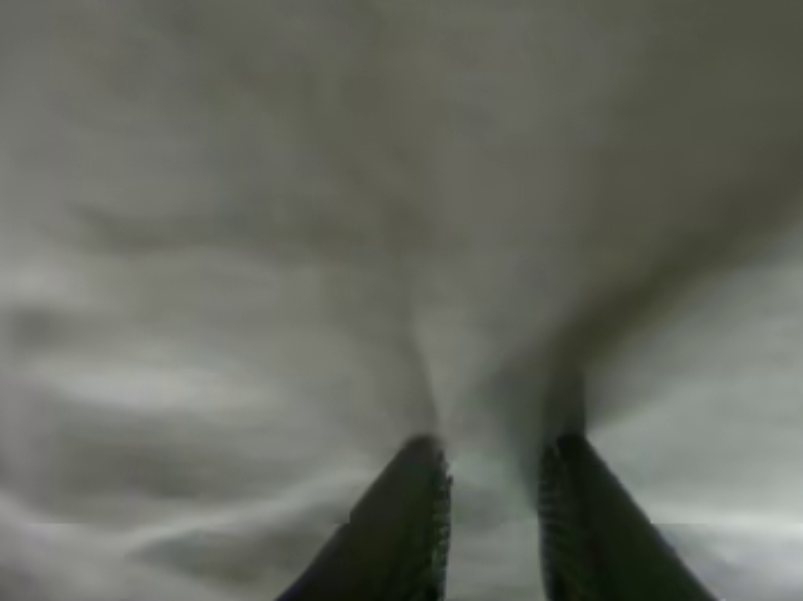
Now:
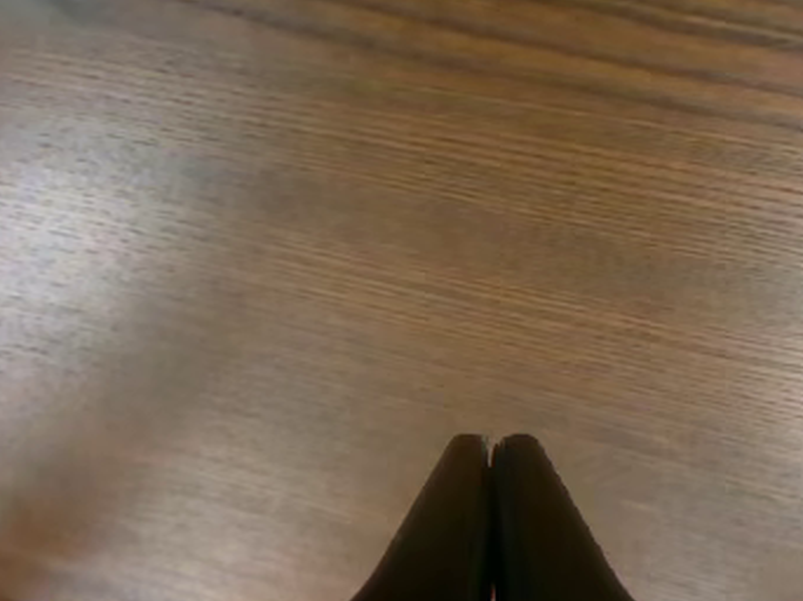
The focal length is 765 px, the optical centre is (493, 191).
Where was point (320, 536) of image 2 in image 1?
out of view
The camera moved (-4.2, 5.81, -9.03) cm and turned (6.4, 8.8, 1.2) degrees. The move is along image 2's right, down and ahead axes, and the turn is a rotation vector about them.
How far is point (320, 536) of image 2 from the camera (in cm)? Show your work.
Match in image 1: out of view, so can't triangulate
Estimated depth ≈ 28.9 cm
